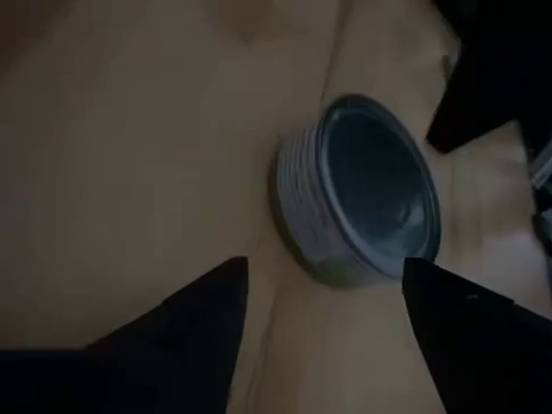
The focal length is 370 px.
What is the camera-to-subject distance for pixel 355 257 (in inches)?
5.74

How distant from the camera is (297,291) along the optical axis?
0.157 m

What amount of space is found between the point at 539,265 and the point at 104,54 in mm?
436

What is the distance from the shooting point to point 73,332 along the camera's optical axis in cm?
10.3

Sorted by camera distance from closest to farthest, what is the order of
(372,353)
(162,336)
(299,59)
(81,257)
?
(162,336)
(81,257)
(372,353)
(299,59)

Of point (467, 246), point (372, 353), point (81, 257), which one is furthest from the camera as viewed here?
point (467, 246)

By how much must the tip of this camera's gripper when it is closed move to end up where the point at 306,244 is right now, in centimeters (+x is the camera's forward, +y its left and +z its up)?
(4.8, 0.3, 0.4)

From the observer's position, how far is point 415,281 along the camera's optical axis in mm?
94

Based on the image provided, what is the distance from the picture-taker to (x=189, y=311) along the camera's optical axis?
71 mm

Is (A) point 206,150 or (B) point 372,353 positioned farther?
(B) point 372,353

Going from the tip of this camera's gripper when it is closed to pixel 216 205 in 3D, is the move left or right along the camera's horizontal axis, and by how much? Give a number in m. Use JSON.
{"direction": "left", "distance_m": 0.038}

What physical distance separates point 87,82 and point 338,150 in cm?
9.6

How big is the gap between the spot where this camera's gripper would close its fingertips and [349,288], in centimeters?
7.3

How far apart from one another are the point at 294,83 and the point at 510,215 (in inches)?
11.35

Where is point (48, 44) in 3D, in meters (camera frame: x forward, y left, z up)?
(0.123, 0.073, 0.052)

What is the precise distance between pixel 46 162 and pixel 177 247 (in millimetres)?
47

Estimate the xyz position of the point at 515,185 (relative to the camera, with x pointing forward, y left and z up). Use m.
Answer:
(0.403, -0.269, 0.024)

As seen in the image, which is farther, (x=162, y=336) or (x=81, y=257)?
(x=81, y=257)

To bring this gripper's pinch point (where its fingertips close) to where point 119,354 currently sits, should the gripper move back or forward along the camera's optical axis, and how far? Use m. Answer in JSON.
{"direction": "back", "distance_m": 0.065}

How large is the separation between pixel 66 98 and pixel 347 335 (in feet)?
0.473

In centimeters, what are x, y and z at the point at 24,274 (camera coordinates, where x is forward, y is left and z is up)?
(10.1, 6.6, -1.8)

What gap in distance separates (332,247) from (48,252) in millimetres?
96

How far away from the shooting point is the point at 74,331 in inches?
4.08

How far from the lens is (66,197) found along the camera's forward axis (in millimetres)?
113

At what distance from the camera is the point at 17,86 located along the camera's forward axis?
0.114 m

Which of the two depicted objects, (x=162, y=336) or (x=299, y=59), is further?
(x=299, y=59)

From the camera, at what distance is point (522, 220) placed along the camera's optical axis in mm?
382
